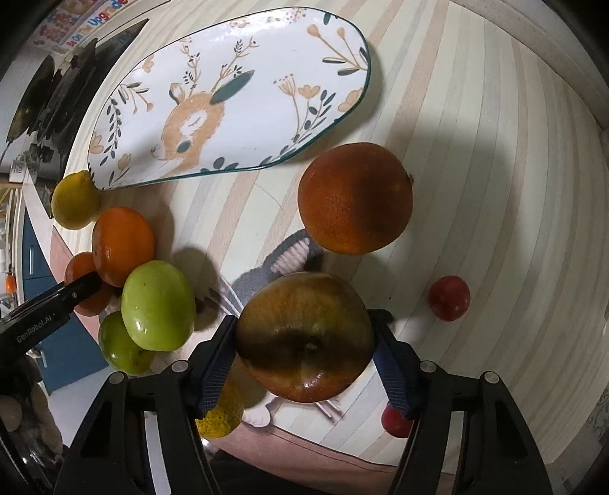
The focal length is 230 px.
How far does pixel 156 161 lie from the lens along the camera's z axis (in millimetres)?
150

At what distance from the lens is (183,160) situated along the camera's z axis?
142 millimetres

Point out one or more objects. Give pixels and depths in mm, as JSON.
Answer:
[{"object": "small red tomato-looking fruit", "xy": [449, 298], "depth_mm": 109}, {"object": "small bumpy yellow fruit", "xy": [219, 421], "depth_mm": 116}, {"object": "darker orange", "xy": [355, 198], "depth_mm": 86}]

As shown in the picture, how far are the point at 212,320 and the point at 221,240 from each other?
0.192 feet

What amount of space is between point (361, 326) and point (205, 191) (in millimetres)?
136

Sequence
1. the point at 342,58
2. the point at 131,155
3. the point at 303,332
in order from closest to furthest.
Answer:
the point at 303,332 → the point at 342,58 → the point at 131,155

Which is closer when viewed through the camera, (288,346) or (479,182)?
(288,346)

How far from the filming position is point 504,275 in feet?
0.382

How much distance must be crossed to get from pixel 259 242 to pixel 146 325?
0.090 meters

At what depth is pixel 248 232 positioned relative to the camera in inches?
5.88

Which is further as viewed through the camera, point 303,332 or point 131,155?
point 131,155

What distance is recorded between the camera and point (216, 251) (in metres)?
0.155

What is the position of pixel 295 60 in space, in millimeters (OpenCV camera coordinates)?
(-5, -146, 127)

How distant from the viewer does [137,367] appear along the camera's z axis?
0.450ft

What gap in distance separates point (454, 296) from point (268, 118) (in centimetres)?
15.6

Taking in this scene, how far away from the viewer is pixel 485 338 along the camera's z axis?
0.397ft

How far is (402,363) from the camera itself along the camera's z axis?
7.5 centimetres

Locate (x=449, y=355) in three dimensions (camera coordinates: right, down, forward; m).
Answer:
(0.100, 0.065, 0.127)
